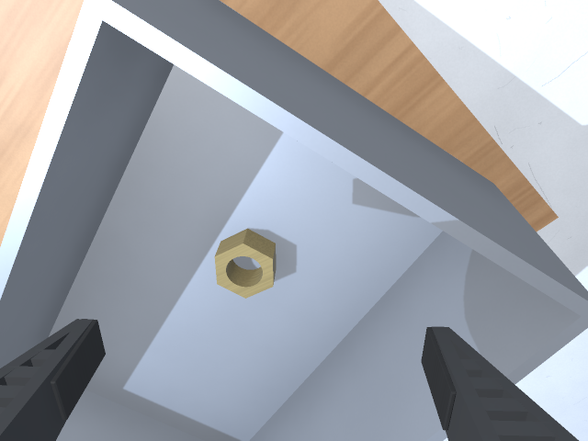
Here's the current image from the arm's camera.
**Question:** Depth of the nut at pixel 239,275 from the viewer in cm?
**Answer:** 20.6 centimetres.

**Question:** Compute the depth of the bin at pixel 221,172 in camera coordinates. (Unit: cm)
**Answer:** 18.8 centimetres.

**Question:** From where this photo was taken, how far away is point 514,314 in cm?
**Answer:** 13.4 centimetres.

